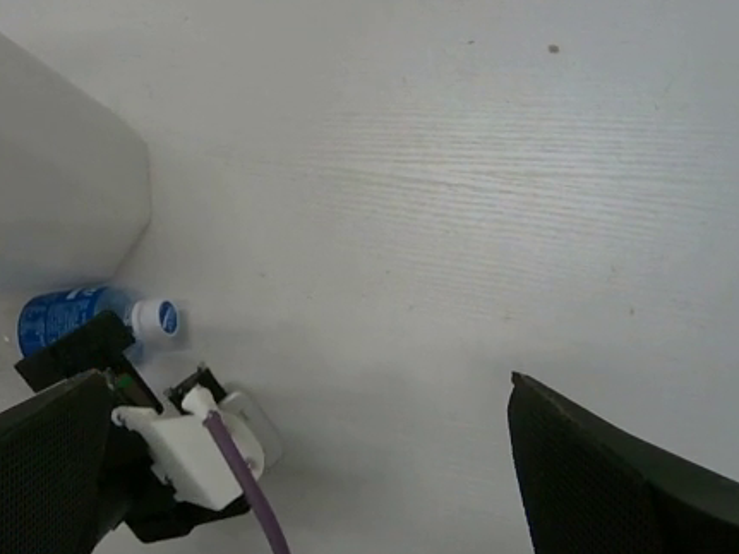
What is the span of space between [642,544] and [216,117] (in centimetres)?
49.2

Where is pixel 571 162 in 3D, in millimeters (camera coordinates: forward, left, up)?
(450, -132, 75)

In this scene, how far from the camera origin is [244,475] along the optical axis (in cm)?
29.3

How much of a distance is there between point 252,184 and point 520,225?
0.201 metres

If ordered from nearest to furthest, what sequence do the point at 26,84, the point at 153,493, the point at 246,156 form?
the point at 153,493, the point at 26,84, the point at 246,156

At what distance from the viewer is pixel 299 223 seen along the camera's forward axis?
0.499m

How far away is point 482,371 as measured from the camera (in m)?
0.454

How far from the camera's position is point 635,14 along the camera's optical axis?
1.466 feet

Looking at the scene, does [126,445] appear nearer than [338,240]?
Yes

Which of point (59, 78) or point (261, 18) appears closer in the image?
point (59, 78)

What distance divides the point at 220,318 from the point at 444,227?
0.183 metres

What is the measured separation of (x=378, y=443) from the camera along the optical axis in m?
0.469

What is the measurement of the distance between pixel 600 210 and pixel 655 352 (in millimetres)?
97

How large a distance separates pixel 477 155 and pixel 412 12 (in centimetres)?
11.5

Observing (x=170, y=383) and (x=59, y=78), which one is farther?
(x=170, y=383)

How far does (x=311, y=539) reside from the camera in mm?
476

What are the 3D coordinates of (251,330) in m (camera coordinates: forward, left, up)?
(0.503, 0.090, -0.040)

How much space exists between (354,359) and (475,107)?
194 millimetres

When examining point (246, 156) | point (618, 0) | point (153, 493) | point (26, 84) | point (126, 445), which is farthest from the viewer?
point (246, 156)

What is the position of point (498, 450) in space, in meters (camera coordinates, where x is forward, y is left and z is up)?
(0.447, -0.086, -0.116)

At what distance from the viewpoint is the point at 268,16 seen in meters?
0.520

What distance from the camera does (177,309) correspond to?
522 mm

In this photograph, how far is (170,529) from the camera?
379 millimetres
